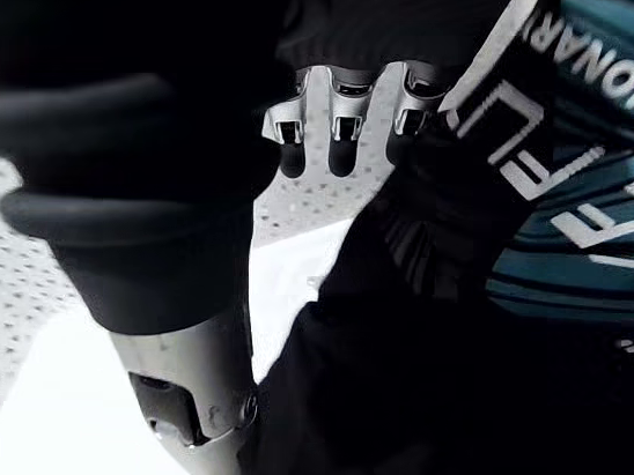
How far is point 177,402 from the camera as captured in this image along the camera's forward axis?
0.073m

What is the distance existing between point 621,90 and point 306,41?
0.334 ft

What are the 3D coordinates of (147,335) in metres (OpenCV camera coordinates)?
(-0.032, 0.019, 0.066)

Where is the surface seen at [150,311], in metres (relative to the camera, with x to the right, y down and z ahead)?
(-0.031, 0.014, 0.064)

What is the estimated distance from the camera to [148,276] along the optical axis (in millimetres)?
61

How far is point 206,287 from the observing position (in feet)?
0.215

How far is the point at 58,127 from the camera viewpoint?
0.143ft

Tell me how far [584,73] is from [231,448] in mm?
150

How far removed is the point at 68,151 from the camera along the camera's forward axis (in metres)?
0.046

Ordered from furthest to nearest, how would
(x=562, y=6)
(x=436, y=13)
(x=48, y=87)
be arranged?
(x=562, y=6) → (x=436, y=13) → (x=48, y=87)

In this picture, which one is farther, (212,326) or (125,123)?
(212,326)

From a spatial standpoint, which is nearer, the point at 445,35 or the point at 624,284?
the point at 445,35

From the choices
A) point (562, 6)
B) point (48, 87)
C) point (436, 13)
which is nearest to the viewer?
point (48, 87)

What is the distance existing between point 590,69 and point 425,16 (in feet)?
0.251

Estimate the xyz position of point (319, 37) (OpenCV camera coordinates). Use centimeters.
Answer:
(0.1, -3.6, 6.4)

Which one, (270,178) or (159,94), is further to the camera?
(270,178)

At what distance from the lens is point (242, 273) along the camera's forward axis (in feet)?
0.238

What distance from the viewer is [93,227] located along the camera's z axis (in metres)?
0.052

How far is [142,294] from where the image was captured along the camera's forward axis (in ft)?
0.204

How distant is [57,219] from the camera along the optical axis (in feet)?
0.167

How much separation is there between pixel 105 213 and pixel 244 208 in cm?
2.1
